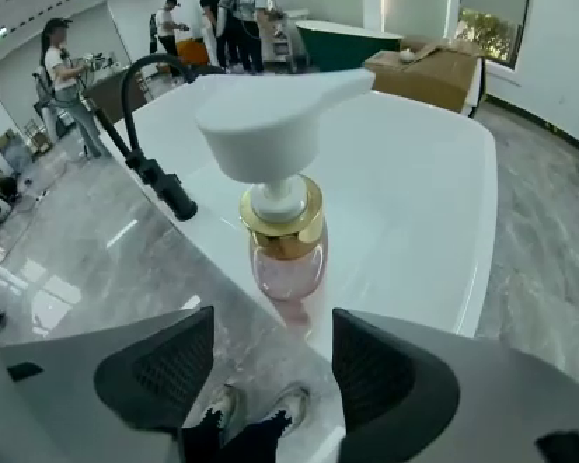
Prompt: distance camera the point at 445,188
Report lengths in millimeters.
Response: Approximately 351 mm.

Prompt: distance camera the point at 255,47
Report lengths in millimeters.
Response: Approximately 2181 mm.

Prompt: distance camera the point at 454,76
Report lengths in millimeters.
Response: Approximately 888 mm.

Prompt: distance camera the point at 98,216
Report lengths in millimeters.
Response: Approximately 1246 mm.

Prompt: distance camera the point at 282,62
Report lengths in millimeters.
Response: Approximately 2614 mm.

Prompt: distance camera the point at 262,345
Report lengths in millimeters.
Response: Approximately 742 mm.

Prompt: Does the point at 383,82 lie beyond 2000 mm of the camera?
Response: No.

